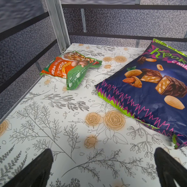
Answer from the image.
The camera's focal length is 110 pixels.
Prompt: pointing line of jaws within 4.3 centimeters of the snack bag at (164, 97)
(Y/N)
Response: N

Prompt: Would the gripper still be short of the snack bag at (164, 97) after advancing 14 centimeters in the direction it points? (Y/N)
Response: N

